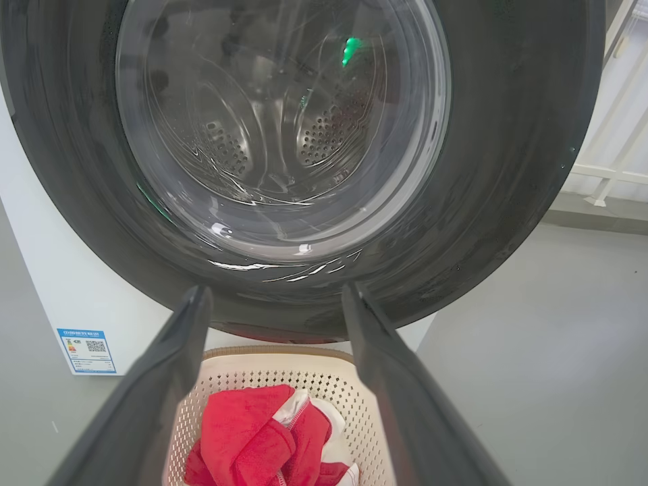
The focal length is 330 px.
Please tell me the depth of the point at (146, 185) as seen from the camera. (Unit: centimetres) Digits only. 36.4
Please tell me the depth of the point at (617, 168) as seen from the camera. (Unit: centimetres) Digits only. 146.5
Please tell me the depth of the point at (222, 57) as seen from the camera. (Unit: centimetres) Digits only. 33.7
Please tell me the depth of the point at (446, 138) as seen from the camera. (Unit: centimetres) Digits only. 38.8
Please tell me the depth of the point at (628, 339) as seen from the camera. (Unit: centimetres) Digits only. 103.8
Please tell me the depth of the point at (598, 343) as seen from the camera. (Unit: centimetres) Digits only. 97.9
